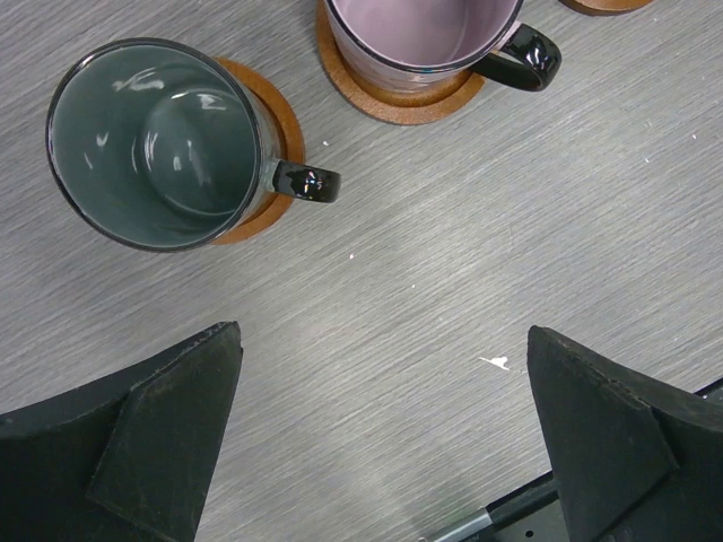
Prompt: From the camera's point of view, is point (359,227) or point (594,429) farther away? Tell me briefly.
Response: That's point (359,227).

Prompt: Estimate the distance from the camera to point (61,325). No need to be exact. Tell me briefly.
Response: I'd estimate 33 cm.

Prompt: What depth does the camera see point (90,411) at? No need to be exact. Tell me briefly.
Response: Estimated at 8 cm.

